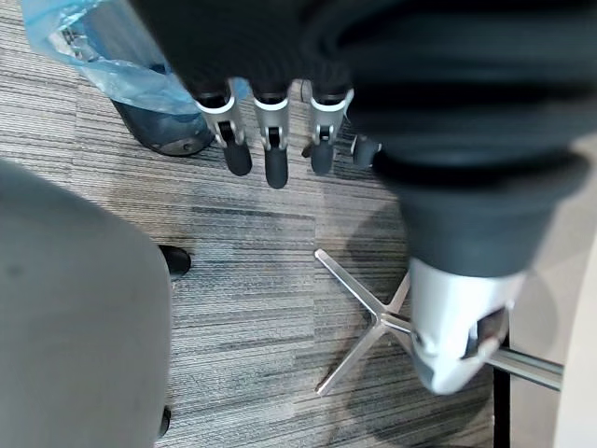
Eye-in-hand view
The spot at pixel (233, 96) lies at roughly 11.3 cm from the camera.
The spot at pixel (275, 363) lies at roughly 60.2 cm from the camera.
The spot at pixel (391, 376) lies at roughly 71.0 cm from the camera.
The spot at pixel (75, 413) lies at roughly 10.6 cm from the camera.
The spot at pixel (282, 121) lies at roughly 13.3 cm from the camera.
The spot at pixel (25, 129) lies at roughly 45.6 cm from the camera.
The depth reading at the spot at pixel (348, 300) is 68.1 cm.
